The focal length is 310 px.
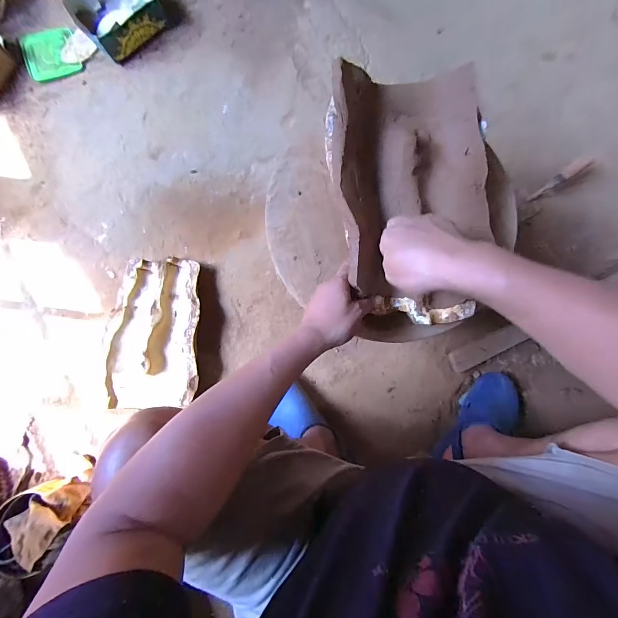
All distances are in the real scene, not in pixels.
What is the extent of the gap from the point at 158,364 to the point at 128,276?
0.21 meters

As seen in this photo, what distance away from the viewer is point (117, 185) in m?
0.79

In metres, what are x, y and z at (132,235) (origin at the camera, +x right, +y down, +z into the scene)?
(-0.439, -0.182, 0.781)

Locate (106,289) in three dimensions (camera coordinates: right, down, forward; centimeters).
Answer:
(-49.4, -4.8, 76.5)

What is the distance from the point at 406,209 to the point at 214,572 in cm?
49.9

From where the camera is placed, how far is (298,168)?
50.7 centimetres

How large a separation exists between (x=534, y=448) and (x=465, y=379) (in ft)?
0.83

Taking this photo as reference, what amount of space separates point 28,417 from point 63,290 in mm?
303

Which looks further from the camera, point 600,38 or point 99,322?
point 600,38

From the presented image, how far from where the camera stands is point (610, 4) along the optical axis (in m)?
0.83

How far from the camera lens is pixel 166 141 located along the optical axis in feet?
2.62

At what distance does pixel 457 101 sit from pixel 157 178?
2.246 feet

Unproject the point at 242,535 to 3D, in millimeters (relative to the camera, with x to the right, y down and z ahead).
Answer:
(-71, 243, 336)

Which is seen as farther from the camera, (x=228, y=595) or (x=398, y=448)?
(x=398, y=448)

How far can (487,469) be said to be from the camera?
17.34 inches

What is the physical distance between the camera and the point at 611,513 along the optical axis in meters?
0.34

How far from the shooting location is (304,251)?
499 mm

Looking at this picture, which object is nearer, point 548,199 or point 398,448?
point 398,448

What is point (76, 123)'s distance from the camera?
802 millimetres

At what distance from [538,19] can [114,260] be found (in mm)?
1241

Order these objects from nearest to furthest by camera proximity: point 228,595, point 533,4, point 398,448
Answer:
point 228,595 < point 398,448 < point 533,4

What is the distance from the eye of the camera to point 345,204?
0.41 metres

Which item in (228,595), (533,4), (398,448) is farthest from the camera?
(533,4)
